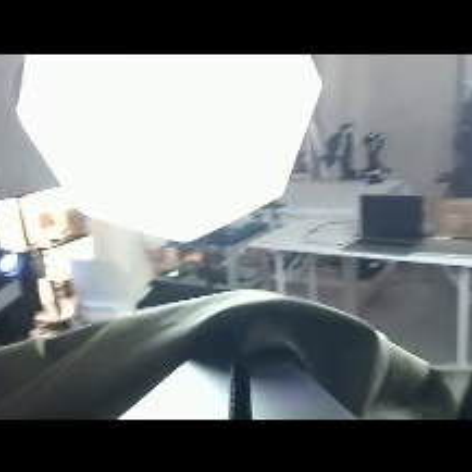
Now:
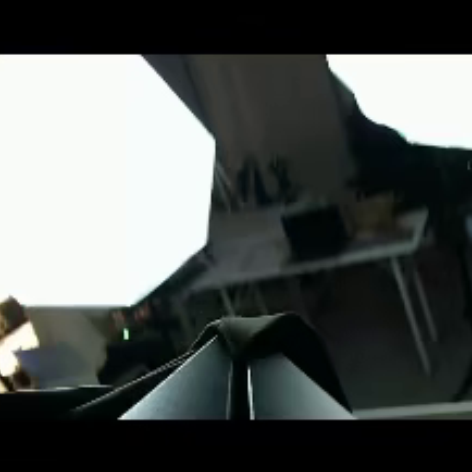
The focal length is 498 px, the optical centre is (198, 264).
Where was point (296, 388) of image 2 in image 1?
on the gripper
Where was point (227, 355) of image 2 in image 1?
on the gripper
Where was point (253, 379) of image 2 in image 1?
on the gripper
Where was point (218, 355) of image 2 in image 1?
on the gripper
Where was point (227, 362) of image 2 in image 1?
on the gripper
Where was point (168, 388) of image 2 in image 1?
on the gripper
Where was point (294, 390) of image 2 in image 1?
on the gripper
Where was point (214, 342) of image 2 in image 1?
on the gripper
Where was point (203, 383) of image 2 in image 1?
on the gripper
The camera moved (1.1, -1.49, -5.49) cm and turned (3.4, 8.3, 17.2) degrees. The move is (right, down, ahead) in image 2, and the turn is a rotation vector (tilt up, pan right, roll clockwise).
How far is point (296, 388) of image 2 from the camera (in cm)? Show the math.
In image 1: it moves with the camera, so can't triangulate
Depth by eye ≈ 11.7 cm
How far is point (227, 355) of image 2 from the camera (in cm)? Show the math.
In image 1: it moves with the camera, so can't triangulate
Depth by eye ≈ 13.8 cm
